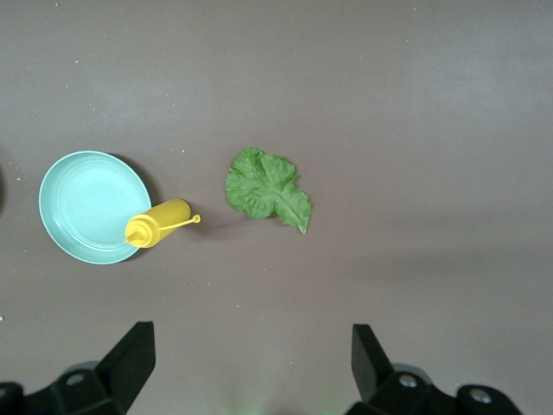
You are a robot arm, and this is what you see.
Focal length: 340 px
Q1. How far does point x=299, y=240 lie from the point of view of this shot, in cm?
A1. 59

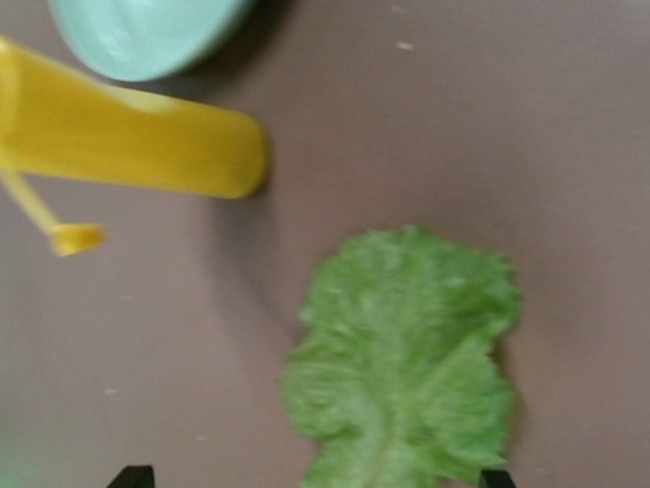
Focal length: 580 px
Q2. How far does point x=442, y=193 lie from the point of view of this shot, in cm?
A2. 26

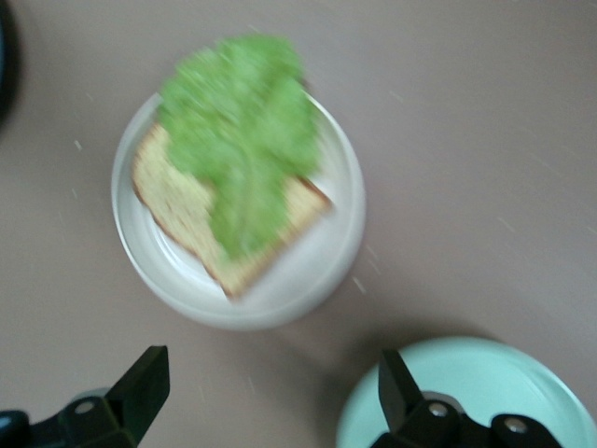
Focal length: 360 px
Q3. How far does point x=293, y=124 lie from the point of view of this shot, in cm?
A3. 26

